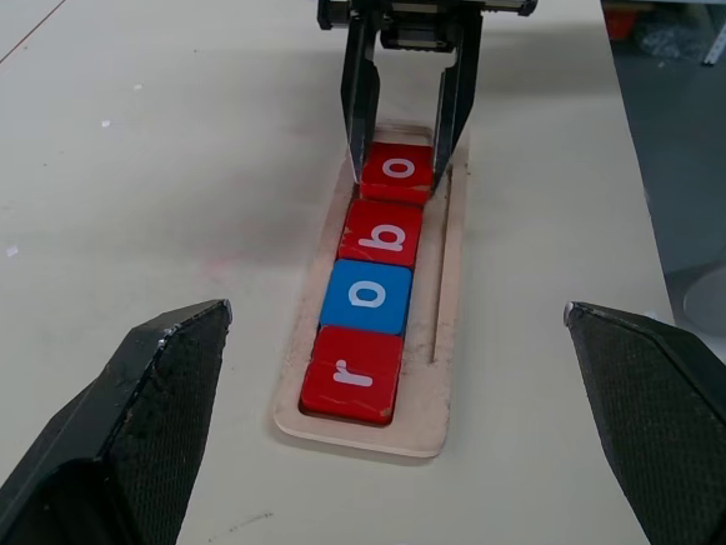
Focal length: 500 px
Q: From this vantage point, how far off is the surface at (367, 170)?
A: Estimated at 22.6 centimetres.
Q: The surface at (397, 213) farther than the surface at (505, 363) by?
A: Close to 3.8 centimetres.
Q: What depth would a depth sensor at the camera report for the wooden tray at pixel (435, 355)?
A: That's 18.2 centimetres.
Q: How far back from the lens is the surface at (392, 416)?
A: Depth: 16.8 centimetres.
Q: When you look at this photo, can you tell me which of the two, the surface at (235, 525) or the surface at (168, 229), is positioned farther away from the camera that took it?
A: The surface at (168, 229) lies farther out.
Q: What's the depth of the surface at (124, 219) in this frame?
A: It's 22.3 centimetres away.
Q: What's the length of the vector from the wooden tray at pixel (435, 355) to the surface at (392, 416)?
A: Around 2.9 centimetres.
